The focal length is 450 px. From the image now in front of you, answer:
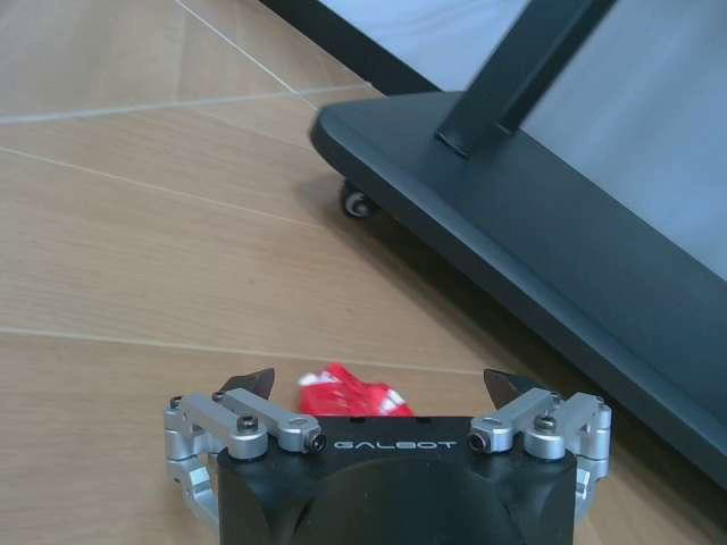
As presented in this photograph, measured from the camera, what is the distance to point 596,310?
33.4cm

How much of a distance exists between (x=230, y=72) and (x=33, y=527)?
50.2 centimetres

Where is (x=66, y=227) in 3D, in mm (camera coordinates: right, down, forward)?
(-174, -29, 264)

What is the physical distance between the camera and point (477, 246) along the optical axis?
325 mm

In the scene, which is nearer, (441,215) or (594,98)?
(441,215)

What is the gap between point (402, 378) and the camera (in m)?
0.311

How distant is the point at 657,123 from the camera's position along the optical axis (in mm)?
614

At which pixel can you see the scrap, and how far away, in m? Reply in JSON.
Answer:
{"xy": [347, 393], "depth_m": 0.238}

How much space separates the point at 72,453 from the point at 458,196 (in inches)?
11.74

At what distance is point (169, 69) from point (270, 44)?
257 millimetres

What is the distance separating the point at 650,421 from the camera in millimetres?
306

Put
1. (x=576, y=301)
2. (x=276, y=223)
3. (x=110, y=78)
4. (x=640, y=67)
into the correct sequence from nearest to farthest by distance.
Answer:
1. (x=576, y=301)
2. (x=276, y=223)
3. (x=110, y=78)
4. (x=640, y=67)

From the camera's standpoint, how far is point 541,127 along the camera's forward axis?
2.219 ft

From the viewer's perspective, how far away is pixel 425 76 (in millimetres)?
730

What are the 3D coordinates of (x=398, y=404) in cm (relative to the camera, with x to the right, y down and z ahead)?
(2.2, 7.1, 24.4)

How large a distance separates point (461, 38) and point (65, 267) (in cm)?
65.5

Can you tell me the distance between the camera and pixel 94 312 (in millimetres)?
235

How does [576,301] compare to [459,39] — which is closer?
[576,301]
